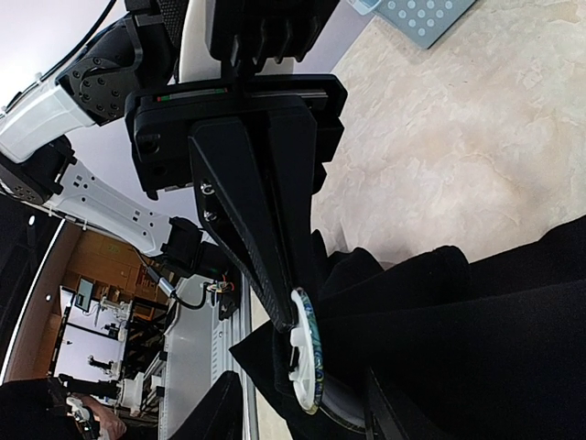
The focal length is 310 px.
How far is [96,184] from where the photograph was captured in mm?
375

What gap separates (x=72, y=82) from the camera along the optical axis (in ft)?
0.547

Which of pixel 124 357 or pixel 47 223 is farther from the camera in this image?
pixel 47 223

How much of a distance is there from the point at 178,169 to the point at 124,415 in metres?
1.185

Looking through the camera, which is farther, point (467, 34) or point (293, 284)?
point (467, 34)

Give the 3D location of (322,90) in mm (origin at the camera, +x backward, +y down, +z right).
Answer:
(-141, -62, 13)

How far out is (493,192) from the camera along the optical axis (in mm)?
186

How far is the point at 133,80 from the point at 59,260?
17.878ft

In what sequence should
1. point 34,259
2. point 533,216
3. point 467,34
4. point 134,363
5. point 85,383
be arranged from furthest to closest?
1. point 34,259
2. point 134,363
3. point 85,383
4. point 467,34
5. point 533,216

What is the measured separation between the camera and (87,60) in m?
0.157

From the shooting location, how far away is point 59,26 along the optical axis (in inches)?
15.04

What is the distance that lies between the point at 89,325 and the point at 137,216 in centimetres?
343.3

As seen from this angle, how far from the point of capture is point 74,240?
14.349 ft

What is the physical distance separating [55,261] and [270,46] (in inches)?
218.05

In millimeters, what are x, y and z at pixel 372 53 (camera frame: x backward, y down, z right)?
(-399, -240, 111)

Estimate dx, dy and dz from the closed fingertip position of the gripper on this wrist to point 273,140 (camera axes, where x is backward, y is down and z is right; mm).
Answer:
(-21, -82, -9)

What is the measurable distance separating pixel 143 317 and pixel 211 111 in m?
3.917

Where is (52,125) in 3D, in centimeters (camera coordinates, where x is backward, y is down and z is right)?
(-20.5, -8.2, -21.0)

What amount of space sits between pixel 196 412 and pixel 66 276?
566.1 cm

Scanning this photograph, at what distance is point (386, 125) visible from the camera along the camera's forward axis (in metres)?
0.317

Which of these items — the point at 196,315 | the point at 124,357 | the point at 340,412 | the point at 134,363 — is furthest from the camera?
the point at 134,363

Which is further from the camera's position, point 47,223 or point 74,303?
point 47,223

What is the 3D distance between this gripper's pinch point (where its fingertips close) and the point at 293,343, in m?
0.013

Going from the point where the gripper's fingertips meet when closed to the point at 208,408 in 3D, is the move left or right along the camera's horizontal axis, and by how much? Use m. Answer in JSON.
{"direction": "left", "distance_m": 0.024}

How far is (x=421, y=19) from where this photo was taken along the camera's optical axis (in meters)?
0.261

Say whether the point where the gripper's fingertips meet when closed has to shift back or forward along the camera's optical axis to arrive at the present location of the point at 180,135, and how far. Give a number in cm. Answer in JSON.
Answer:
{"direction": "forward", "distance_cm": 2.0}

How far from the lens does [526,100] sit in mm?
175
